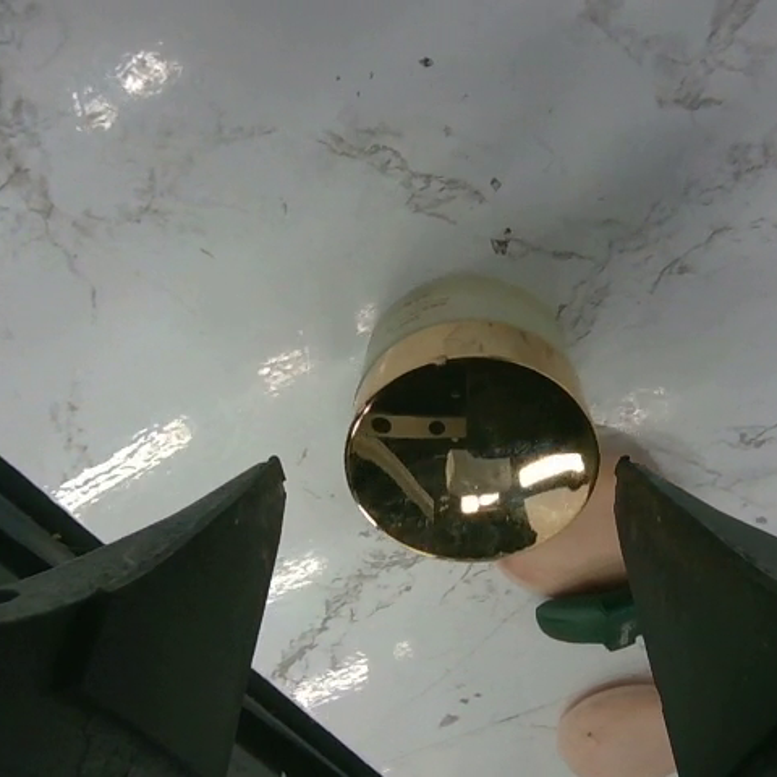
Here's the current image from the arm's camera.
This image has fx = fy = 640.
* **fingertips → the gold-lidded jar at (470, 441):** 1.9 cm
